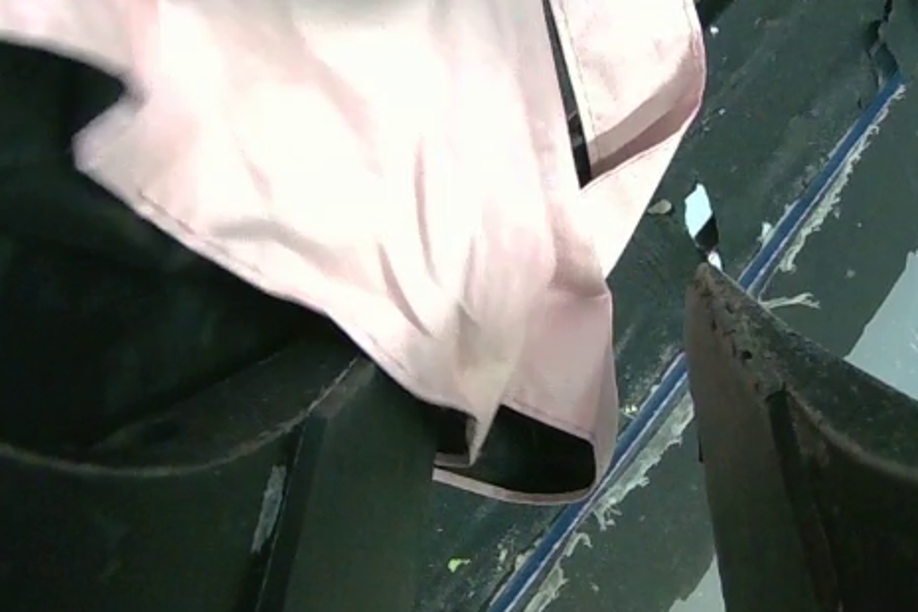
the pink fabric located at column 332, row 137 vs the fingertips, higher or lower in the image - Higher.
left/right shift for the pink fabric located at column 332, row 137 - Left 3.2 cm.
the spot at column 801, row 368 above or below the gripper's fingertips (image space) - Below.
